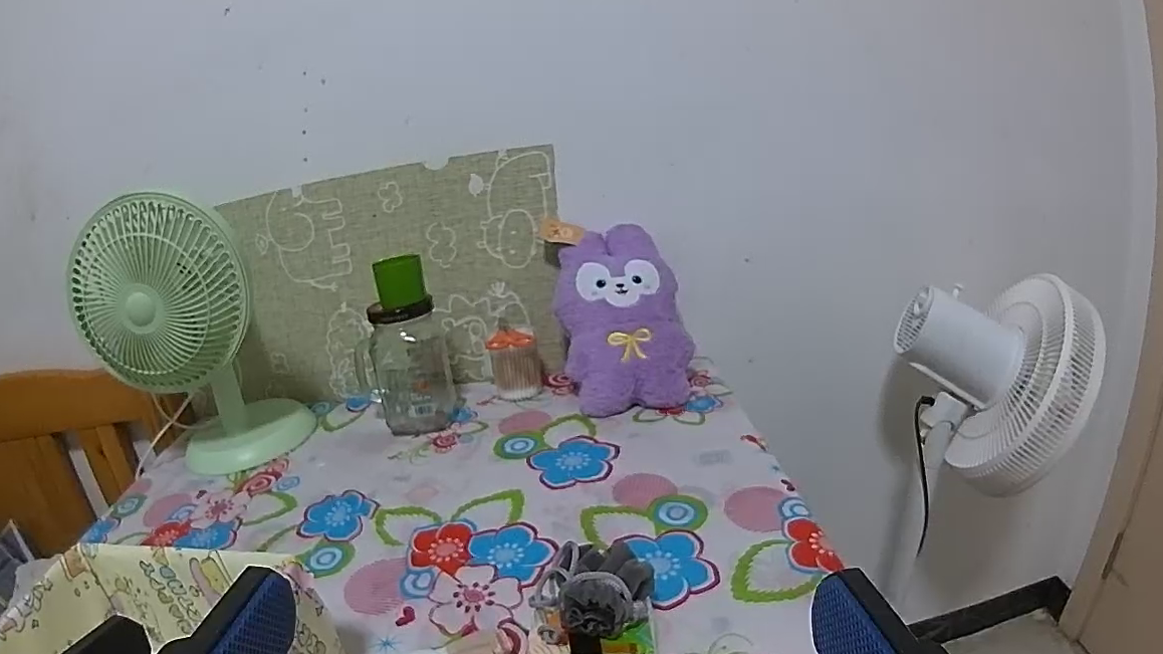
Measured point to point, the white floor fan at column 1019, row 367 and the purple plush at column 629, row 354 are 18.6in apart.
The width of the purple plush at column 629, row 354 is 4.7in.
